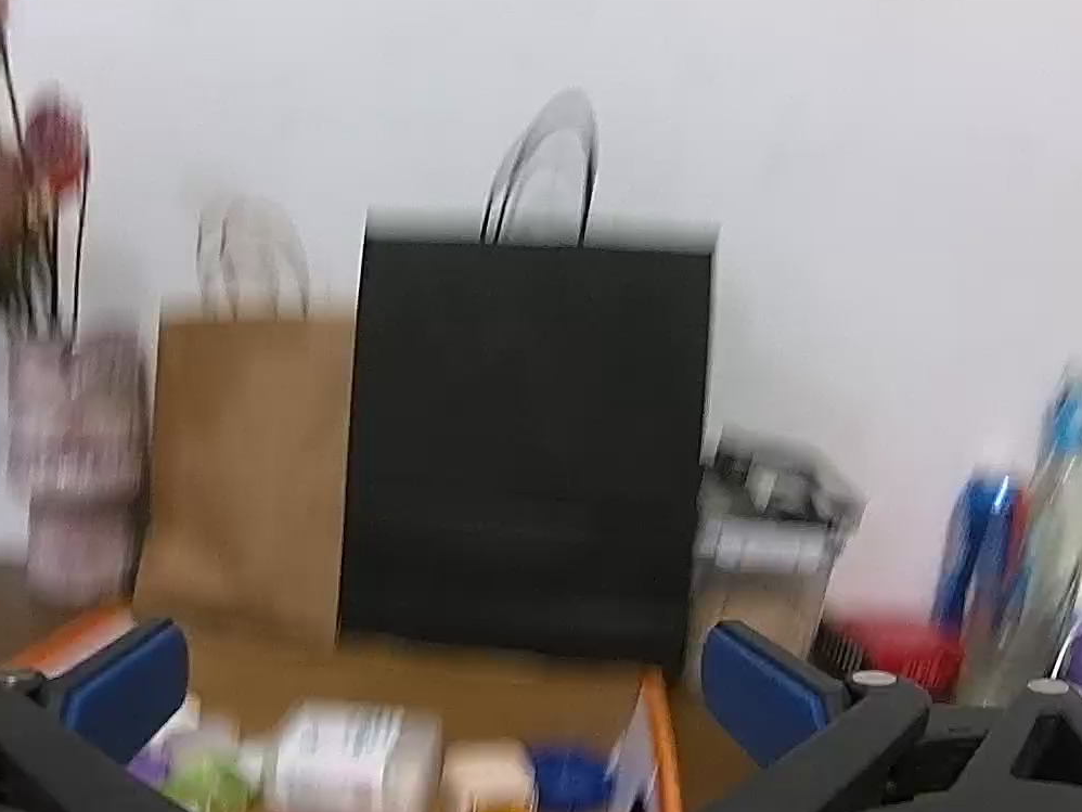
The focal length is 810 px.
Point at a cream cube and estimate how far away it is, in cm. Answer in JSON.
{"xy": [490, 783], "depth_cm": 38.2}
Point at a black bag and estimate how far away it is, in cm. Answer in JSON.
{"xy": [528, 447], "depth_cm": 56.2}
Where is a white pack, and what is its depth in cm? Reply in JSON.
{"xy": [355, 761], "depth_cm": 38.1}
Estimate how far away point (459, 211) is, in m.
0.661
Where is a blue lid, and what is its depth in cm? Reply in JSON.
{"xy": [571, 777], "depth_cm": 40.8}
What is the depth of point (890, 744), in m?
0.071
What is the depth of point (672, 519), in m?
0.543
